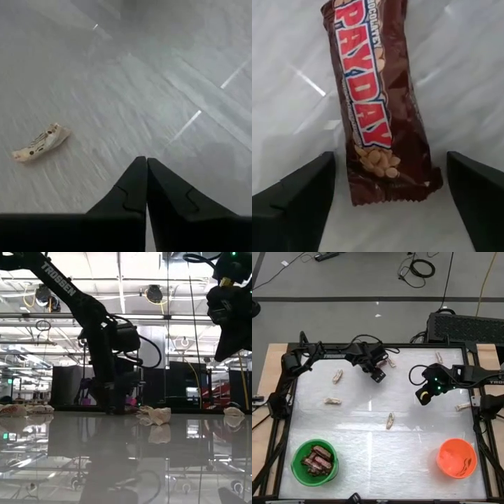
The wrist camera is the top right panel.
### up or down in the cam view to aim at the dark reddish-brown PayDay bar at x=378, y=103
up

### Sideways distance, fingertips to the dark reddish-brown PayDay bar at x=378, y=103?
0.7 centimetres to the left

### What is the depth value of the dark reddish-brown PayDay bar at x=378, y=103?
7.4 centimetres

